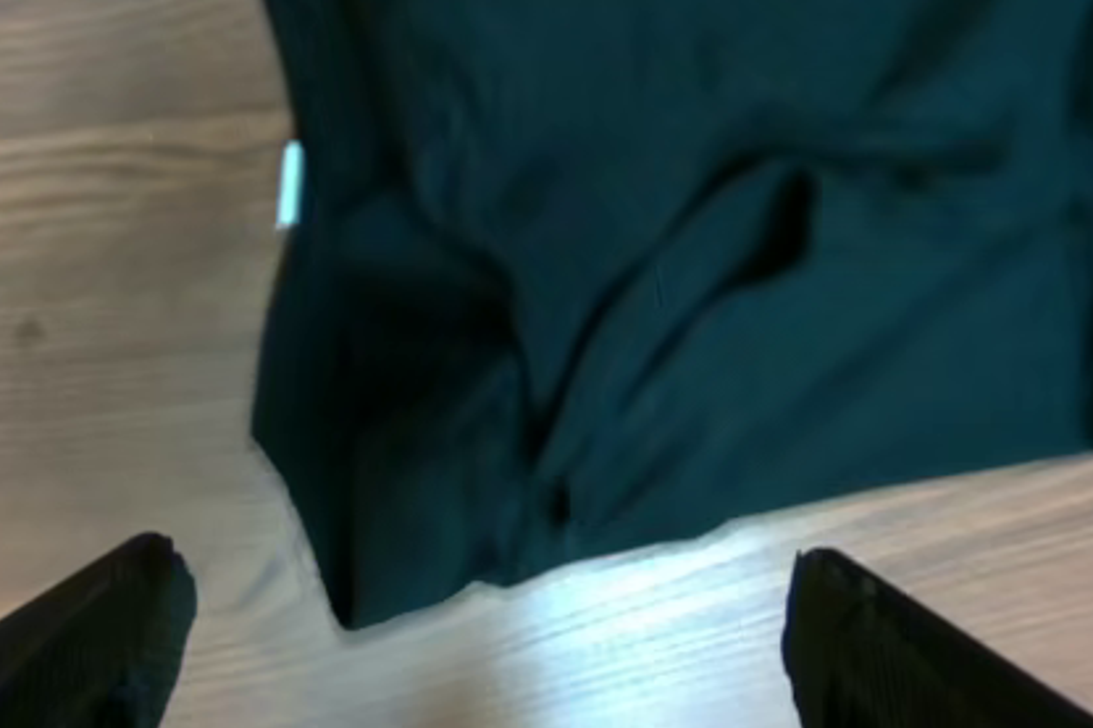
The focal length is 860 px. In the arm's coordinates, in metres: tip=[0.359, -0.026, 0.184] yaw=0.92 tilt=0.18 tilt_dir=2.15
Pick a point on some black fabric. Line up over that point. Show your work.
Black fabric: pixel (815, 140)
Going straight down, the gripper lands at: (452, 234)
Error right in the image: about 0.109 m
Error up in the image: about 0.028 m
Image right, in the arm's axes = (cos(yaw), sin(yaw)) = (cos(0.92), sin(0.92)) = (0.606, 0.796)
Image up, in the arm's axes = (-sin(yaw), cos(yaw)) = (-0.796, 0.606)
Move = error right * image right + error up * image up = 0.109 * (0.606, 0.796) + 0.028 * (-0.796, 0.606) = (0.044, 0.104) m
New position = tip + move = (0.359, -0.026) + (0.044, 0.104) = (0.403, 0.078) m
Distance to move = sqrt(0.044^2 + 0.104^2) = 0.113 m
Lined up before moving (within 0.02 m)? 0.113 >= 0.02, so no
